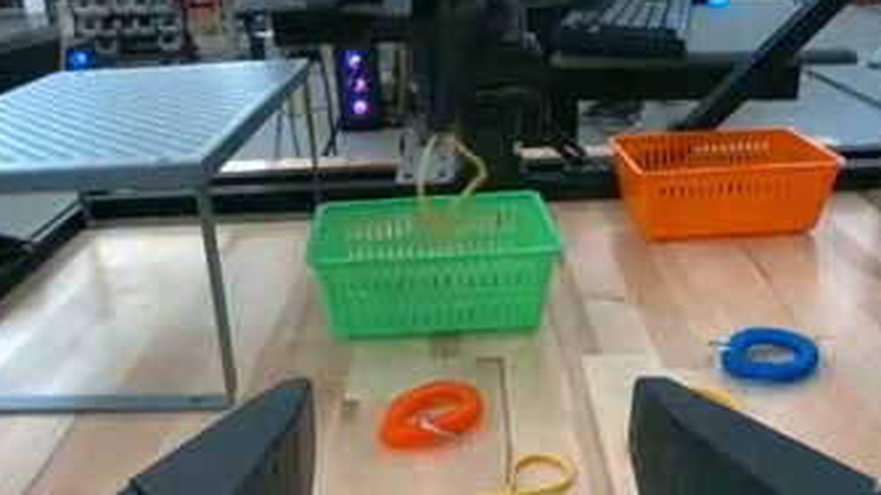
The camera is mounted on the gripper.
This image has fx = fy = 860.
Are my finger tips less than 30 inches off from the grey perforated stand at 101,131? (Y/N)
Y.
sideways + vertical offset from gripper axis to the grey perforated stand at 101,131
Left: 7.0 inches and down: 1.6 inches.
